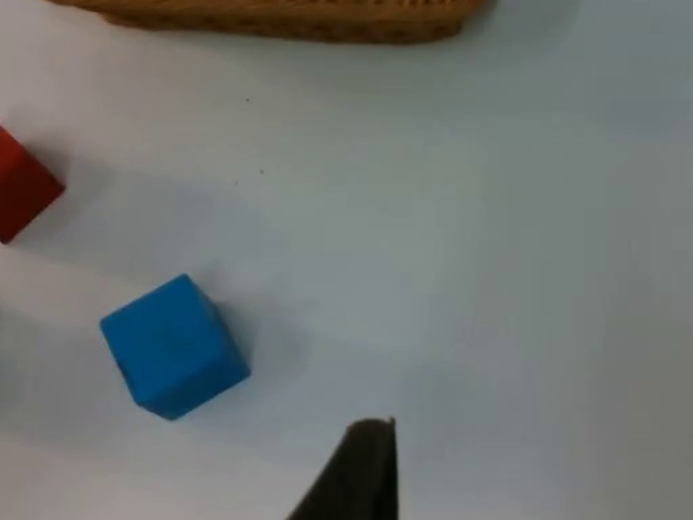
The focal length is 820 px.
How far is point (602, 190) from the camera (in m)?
0.481
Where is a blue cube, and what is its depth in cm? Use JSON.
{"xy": [179, 358], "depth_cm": 41.2}
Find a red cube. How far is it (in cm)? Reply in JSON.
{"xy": [29, 187], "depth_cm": 47.7}
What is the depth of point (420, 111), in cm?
50.9
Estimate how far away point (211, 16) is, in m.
0.510
